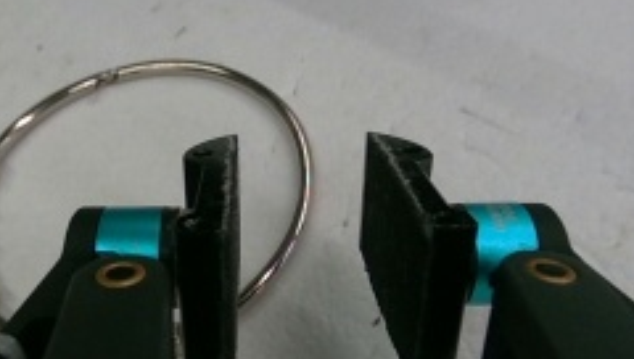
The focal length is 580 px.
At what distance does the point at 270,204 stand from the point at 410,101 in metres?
0.045

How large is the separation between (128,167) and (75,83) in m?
0.037

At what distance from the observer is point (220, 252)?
3.01 inches

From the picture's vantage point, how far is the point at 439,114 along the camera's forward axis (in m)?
0.146

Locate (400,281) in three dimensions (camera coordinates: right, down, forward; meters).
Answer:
(0.012, 0.016, 0.088)

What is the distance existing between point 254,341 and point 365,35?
0.091 meters

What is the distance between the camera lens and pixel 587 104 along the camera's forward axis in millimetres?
146

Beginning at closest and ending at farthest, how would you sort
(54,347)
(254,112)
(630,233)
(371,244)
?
(54,347) → (371,244) → (630,233) → (254,112)

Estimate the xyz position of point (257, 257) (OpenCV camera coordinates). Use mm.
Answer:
(-14, 17, 127)

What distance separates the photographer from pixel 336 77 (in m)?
0.155

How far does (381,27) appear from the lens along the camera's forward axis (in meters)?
0.164

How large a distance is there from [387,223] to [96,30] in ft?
0.400

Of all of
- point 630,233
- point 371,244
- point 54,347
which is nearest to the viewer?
point 54,347

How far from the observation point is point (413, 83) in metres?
0.152

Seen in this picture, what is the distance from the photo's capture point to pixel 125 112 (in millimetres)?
153

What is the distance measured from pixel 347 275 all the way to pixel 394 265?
0.111ft

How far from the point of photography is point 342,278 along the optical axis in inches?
4.84

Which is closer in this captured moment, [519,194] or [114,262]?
[114,262]

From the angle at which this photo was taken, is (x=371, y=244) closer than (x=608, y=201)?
Yes

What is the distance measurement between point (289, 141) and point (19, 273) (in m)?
0.072

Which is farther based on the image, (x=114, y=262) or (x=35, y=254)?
(x=35, y=254)

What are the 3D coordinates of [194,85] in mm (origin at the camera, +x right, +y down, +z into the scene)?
(-34, -26, 157)

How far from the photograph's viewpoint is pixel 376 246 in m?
0.102
